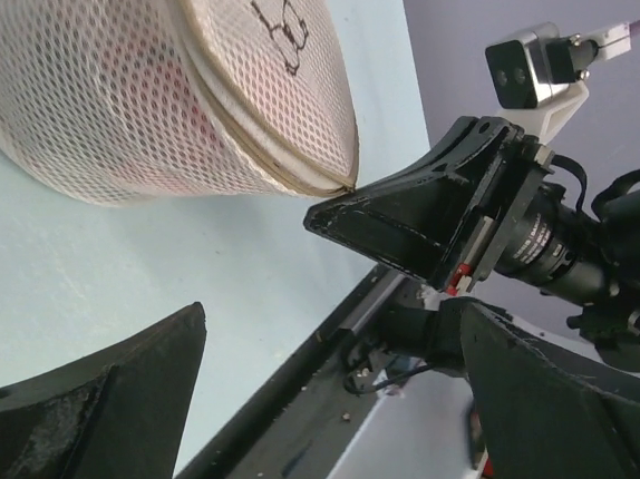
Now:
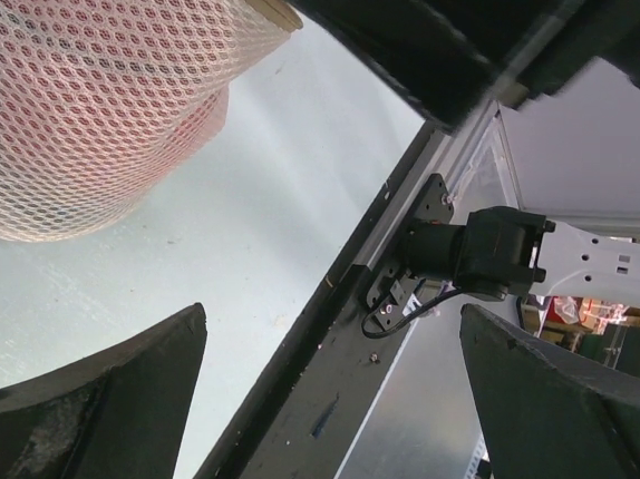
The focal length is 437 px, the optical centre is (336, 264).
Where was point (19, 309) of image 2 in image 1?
[100, 269]
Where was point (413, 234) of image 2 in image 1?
[392, 313]
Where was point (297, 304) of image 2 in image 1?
[292, 344]
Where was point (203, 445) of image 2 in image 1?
[192, 447]
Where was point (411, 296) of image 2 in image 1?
[382, 371]
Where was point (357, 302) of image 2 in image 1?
[339, 359]
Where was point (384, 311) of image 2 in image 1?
[360, 374]
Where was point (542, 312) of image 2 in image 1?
hidden
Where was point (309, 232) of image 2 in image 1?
[312, 285]
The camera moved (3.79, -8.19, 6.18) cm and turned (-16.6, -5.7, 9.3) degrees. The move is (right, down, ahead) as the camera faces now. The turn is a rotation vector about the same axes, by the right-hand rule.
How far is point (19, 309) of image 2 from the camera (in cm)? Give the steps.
Match in image 1: (100, 269)
Lens distortion: small
With the camera's turn undone = (100, 269) rotated by (16.6, 5.7, -9.3) degrees = (142, 177)
Shift in y = 177 - 309 = -132 px
Pixels from centre = 177 - 264 = -87 px
Depth = (focal length · move down - pixels from centre · move ahead) / shift = (437 · (-8.19) - (-87) · 6.18) / (-132) = (-3579.03 - (-537.66)) / (-132) = -3041.37 / (-132) = 23.0 cm
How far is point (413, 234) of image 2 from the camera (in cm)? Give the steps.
Match in image 1: (392, 313)
Lens distortion: small
With the camera's turn undone = (392, 313) rotated by (16.6, 5.7, -9.3) degrees = (435, 172)
Shift in y = 172 - 234 = -62 px
Pixels from centre = 172 - 264 = -92 px
Depth = (focal length · move down - pixels from centre · move ahead) / shift = (437 · (-8.19) - (-92) · 6.18) / (-62) = (-3579.03 - (-568.56)) / (-62) = -3010.47 / (-62) = 48.6 cm
